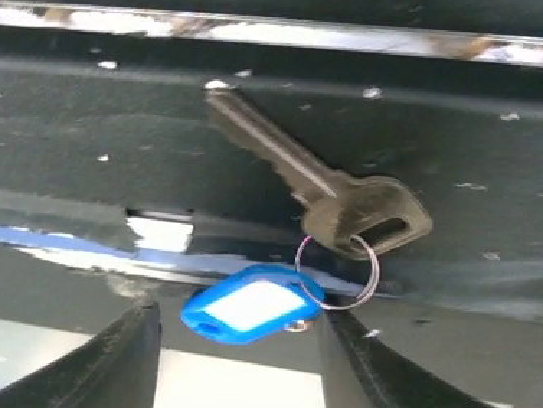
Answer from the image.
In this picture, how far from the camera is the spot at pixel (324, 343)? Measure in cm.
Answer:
Roughly 12.9 cm.
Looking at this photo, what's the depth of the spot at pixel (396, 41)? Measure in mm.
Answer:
It's roughly 87 mm from the lens.
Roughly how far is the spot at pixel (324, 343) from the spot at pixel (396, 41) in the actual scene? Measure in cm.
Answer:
Estimated: 7.1 cm.
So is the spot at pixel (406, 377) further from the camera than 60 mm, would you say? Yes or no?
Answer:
Yes.
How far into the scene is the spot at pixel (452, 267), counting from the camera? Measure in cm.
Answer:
The camera is 12.7 cm from the spot at pixel (452, 267).
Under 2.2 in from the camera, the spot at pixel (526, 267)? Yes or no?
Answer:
No.
